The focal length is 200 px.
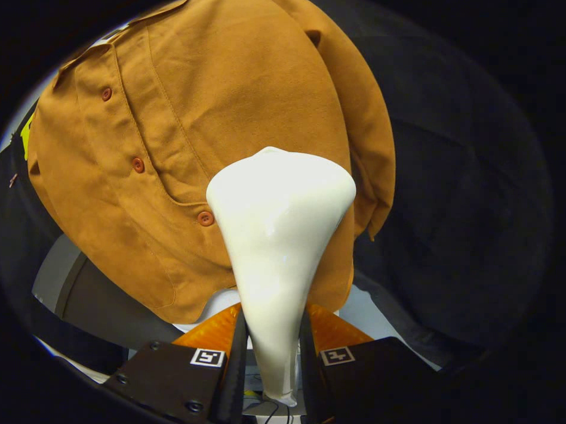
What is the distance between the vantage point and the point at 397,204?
0.56 meters

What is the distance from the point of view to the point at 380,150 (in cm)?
17.8

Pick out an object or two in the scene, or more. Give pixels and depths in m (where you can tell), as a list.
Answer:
- clamped steamer (278, 225)
- hanging shirt (197, 147): 0.140 m

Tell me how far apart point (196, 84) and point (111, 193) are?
0.506ft

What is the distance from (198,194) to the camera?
163 millimetres

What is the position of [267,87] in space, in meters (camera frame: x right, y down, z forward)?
(-0.010, -0.104, 0.115)

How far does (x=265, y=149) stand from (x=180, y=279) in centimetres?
20.7

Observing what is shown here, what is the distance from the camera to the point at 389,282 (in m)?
0.69

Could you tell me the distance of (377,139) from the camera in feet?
0.55

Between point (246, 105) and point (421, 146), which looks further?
point (421, 146)

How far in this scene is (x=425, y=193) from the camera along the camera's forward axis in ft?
1.49

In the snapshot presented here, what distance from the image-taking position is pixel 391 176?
0.677 feet

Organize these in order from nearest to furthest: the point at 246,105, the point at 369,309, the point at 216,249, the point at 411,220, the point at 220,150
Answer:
the point at 246,105 → the point at 220,150 → the point at 216,249 → the point at 411,220 → the point at 369,309

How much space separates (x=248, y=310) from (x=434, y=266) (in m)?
0.62

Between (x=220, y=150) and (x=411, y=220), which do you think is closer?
(x=220, y=150)

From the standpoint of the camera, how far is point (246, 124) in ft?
0.44

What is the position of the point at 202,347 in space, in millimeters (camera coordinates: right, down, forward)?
(-39, 77, 68)

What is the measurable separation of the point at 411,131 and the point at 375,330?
1.01 metres
